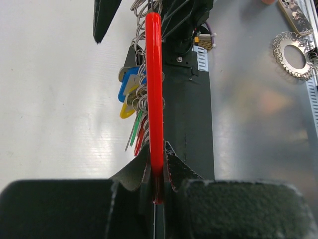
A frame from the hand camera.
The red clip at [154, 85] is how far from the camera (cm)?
8.2cm
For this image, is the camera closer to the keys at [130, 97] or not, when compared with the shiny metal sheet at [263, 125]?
Yes
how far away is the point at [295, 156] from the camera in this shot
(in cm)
50.3cm
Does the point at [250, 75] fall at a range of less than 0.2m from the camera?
No
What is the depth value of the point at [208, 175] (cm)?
42.2cm
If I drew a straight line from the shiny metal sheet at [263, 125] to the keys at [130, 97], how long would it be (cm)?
44.1cm
